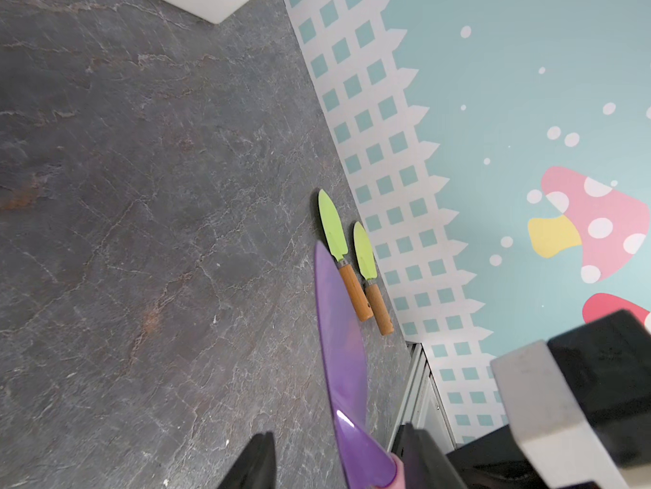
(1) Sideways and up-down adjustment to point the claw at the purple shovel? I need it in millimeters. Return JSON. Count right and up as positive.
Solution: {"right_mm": 18, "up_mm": -52}
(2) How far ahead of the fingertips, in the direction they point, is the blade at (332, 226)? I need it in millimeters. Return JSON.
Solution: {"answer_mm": 405}
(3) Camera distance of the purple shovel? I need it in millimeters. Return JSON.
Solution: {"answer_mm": 146}
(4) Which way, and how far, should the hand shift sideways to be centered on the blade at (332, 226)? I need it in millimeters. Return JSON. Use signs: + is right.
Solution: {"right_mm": -4}
